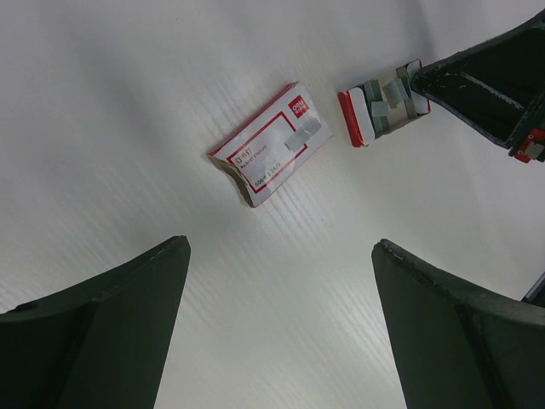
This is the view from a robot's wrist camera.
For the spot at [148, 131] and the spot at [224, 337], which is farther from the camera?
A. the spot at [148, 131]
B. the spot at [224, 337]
B
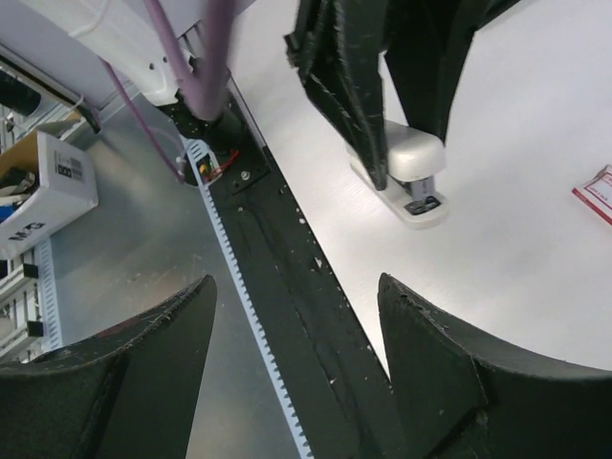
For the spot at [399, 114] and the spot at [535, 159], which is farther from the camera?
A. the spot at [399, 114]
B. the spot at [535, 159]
A
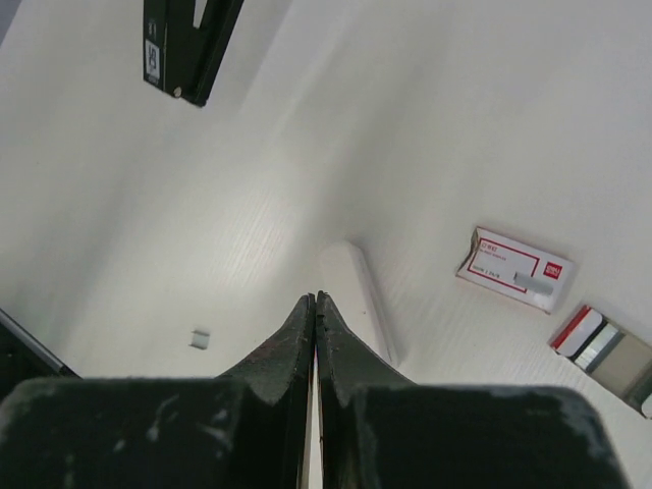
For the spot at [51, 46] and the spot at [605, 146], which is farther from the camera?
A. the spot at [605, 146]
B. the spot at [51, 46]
B
